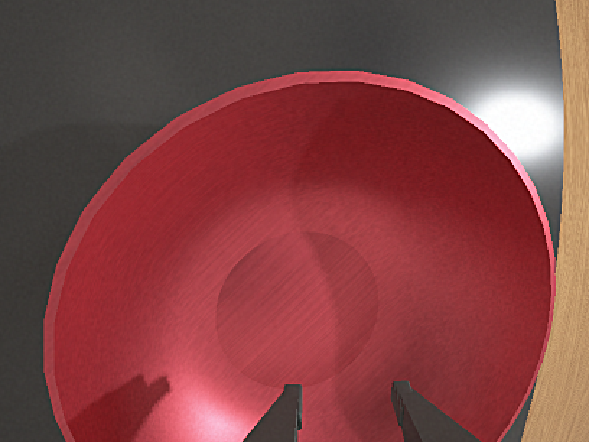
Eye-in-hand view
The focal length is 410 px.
- depth at the bowl at (x=303, y=285): 17.2 centimetres.
- pixel (x=582, y=298) or pixel (x=360, y=208) in front: Pixel (x=360, y=208).
- distance camera to pixel (x=295, y=98): 11.0 centimetres.
- depth to pixel (x=380, y=341): 18.6 centimetres.
